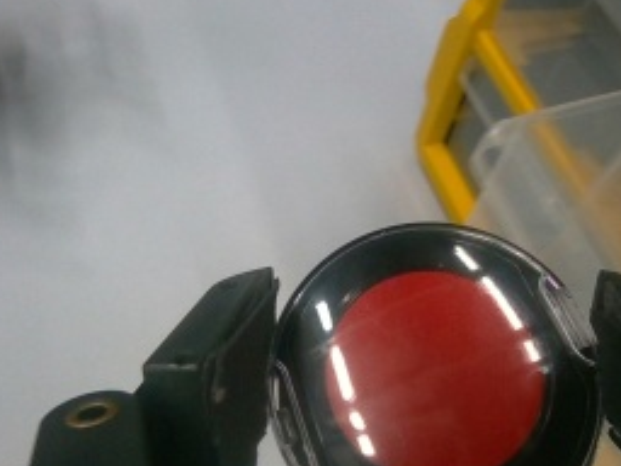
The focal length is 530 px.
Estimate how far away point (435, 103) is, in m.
0.349
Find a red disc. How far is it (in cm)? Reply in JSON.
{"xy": [437, 389], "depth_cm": 8.1}
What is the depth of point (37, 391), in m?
0.279
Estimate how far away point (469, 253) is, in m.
0.092
